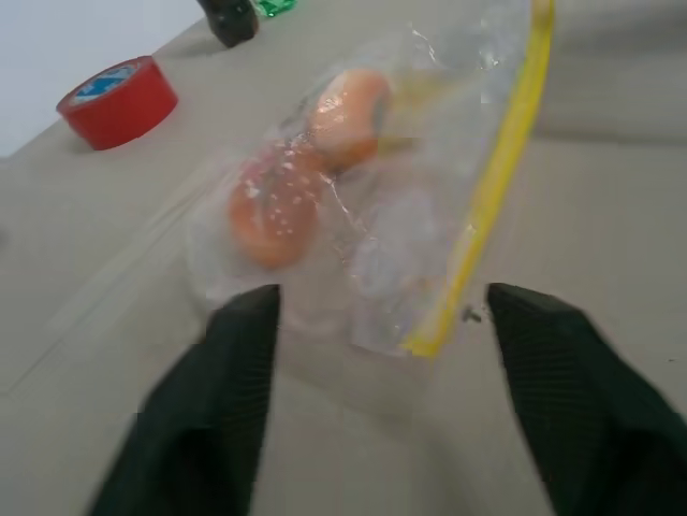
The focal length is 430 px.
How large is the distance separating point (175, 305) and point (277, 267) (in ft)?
0.19

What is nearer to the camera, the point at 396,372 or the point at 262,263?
the point at 396,372

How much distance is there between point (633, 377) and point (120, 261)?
26.8cm

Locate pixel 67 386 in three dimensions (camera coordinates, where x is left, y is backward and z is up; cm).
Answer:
(13.2, -19.9, -6.0)

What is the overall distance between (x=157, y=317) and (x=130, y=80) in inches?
11.44

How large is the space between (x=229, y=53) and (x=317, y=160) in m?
0.35

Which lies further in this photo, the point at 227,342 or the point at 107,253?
the point at 107,253

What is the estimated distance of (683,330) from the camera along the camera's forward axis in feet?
0.40

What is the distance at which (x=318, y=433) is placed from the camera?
5.35 inches

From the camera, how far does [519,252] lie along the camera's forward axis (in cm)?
15.9

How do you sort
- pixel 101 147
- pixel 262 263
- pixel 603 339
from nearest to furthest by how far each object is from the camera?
pixel 603 339, pixel 262 263, pixel 101 147

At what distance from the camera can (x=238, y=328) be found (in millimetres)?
76

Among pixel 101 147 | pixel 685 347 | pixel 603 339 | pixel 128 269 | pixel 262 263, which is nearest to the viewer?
pixel 603 339

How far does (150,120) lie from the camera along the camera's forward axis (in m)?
0.41

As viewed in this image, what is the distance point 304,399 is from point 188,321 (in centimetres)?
8.1

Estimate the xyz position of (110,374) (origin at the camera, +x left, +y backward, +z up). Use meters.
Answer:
(0.108, -0.194, -0.053)

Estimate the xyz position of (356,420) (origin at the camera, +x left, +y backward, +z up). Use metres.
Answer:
(-0.004, -0.136, -0.052)

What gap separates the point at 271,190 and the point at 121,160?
23.9cm

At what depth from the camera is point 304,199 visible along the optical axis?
21.3cm

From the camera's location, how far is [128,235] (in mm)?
280

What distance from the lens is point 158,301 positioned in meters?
0.22

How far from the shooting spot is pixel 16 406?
201mm

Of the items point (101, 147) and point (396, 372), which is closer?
point (396, 372)
